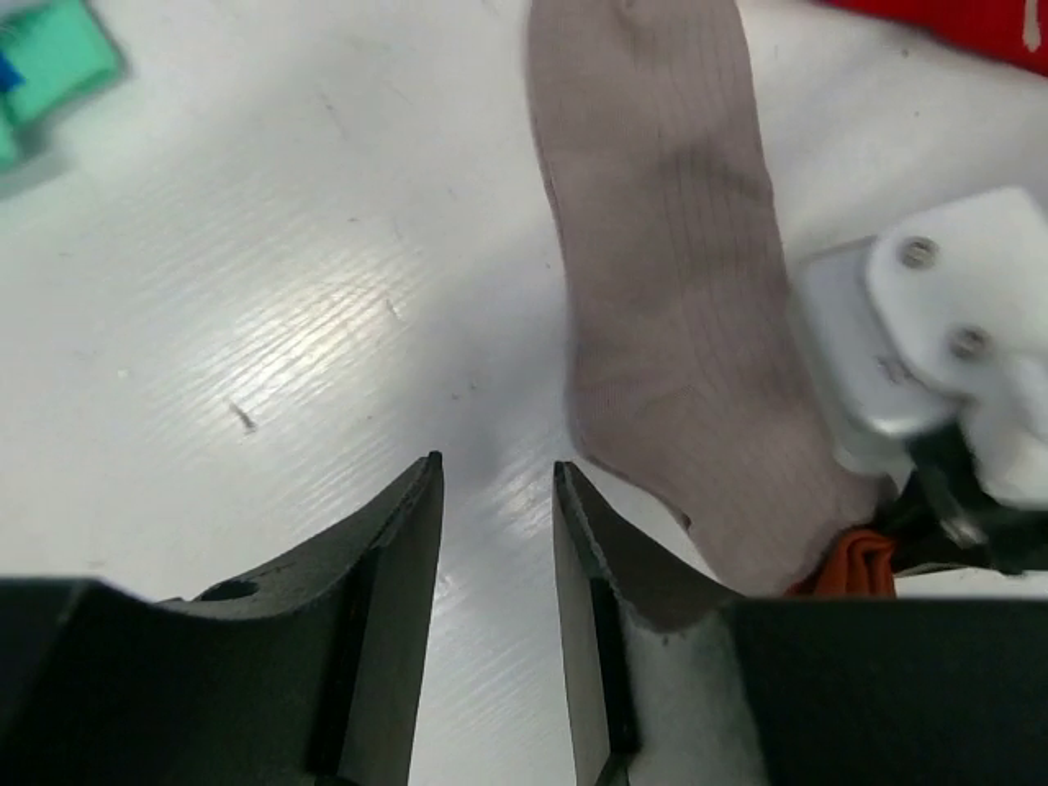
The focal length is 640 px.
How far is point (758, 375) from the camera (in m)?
0.241
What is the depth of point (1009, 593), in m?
0.272
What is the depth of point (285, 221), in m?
0.214
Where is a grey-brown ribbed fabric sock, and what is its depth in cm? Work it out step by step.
Location: (693, 405)
Edges: (574, 319), (782, 259)
Span in the image = √((782 - 574)² + (319 - 259)²) = 216 px
True span ≈ 8.2 cm
Depth = focal length · true span / span in the image = 640 · 8.2 / 216 = 24.3 cm
